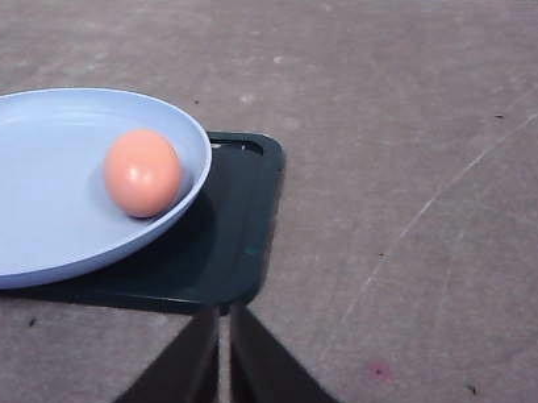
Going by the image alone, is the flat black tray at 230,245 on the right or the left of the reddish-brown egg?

Right

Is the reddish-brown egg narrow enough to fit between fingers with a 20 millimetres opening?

No

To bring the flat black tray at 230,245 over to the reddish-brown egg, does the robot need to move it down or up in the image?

Up

